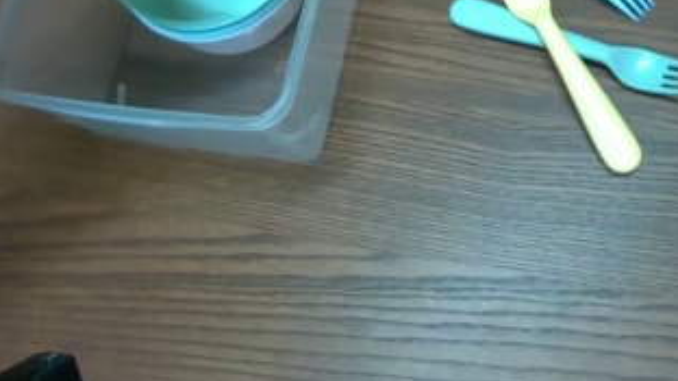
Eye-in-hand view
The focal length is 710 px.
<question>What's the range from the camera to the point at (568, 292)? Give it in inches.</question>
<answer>15.2 inches</answer>
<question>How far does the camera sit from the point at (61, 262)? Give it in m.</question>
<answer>0.472 metres</answer>
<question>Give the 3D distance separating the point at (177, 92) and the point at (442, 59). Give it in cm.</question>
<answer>17.9 centimetres</answer>
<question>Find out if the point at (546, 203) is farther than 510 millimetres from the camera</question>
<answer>no</answer>
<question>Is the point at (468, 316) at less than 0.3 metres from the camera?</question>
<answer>no</answer>
